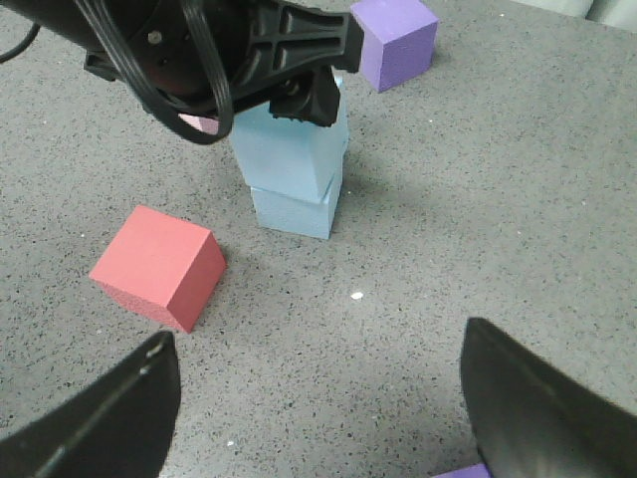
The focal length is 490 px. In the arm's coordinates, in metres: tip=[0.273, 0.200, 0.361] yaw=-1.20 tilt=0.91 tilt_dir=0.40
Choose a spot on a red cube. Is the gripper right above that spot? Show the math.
Red cube: pixel (162, 266)
Spot straight below the gripper: (343, 471)
Error right in the picture ≈ -0.116 m
Error up in the picture ≈ 0.119 m
Picture right, in the arm's axes = (cos(yaw), sin(yaw)) = (cos(-1.20), sin(-1.20)) = (0.362, -0.932)
Picture up, in the arm's axes = (-sin(yaw), cos(yaw)) = (0.932, 0.362)
Move = error right · picture right + error up · picture up = -0.116 · (0.362, -0.932) + 0.119 · (0.932, 0.362) = (0.069, 0.151) m
Target = tip + move = (0.273, 0.200) + (0.069, 0.151) = (0.342, 0.351) m
Distance to move = √(0.069² + 0.151²) = 0.166 m
Lined up (within 0.02 m)? 0.166 ≥ 0.02, so no
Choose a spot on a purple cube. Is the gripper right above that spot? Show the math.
Purple cube: pixel (399, 27)
Spot straight below the gripper: (343, 471)
Error right in the picture ≈ 0.066 m
Error up in the picture ≈ 0.348 m
Picture right, in the arm's axes = (cos(yaw), sin(yaw)) = (cos(-1.20), sin(-1.20)) = (0.362, -0.932)
Picture up, in the arm's axes = (-sin(yaw), cos(yaw)) = (0.932, 0.362)
Move = error right · picture right + error up · picture up = 0.066 · (0.362, -0.932) + 0.348 · (0.932, 0.362) = (0.348, 0.064) m
Target = tip + move = (0.273, 0.200) + (0.348, 0.064) = (0.621, 0.264) m
Distance to move = √(0.348² + 0.064²) = 0.354 m
Lined up (within 0.02 m)? 0.354 ≥ 0.02, so no
